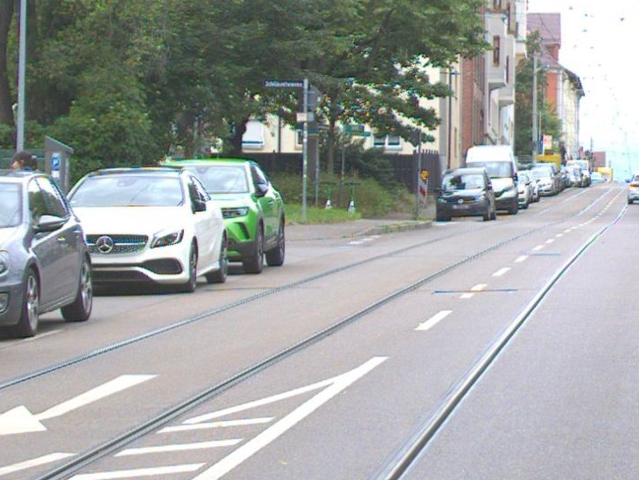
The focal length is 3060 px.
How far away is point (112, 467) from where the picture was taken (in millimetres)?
15015

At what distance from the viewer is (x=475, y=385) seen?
20024 mm

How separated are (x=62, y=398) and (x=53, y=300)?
25.0ft

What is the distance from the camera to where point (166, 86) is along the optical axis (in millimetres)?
69667

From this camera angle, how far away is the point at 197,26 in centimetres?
7085

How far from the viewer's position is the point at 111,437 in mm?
16594

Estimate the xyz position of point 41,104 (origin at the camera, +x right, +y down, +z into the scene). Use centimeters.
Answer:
(-669, -326, 7434)

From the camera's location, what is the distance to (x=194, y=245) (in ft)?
114

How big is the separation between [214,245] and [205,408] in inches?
635

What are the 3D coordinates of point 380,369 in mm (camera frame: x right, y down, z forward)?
(431, 907, 21555)

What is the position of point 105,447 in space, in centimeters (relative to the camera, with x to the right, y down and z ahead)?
(-112, 108, 1615)

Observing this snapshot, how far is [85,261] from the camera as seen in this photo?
2792 centimetres

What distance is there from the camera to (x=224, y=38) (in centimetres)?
7186

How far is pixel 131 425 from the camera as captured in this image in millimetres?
17188
